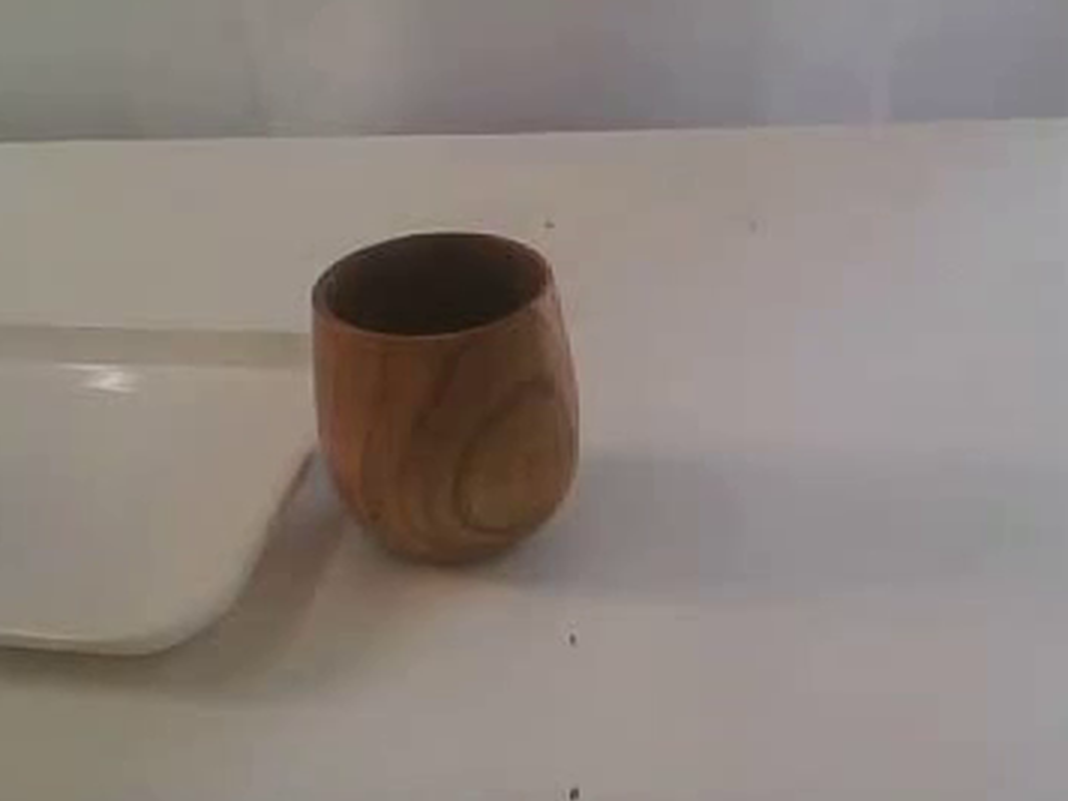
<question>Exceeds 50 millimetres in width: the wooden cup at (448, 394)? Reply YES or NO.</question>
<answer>YES.</answer>
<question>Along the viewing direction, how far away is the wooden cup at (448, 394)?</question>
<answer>Estimated at 389 millimetres.</answer>
